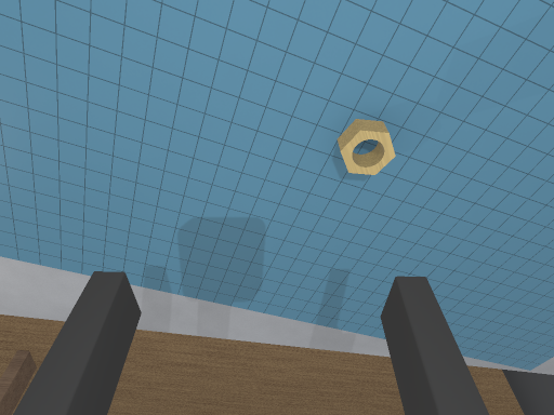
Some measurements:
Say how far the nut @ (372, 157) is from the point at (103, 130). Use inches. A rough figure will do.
4
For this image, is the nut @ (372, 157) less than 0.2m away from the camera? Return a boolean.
true
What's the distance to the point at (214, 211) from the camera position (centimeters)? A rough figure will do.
17
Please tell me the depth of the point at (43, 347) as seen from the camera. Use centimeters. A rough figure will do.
176
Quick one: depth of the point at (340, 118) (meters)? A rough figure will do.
0.14
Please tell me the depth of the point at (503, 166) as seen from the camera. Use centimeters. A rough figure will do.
16
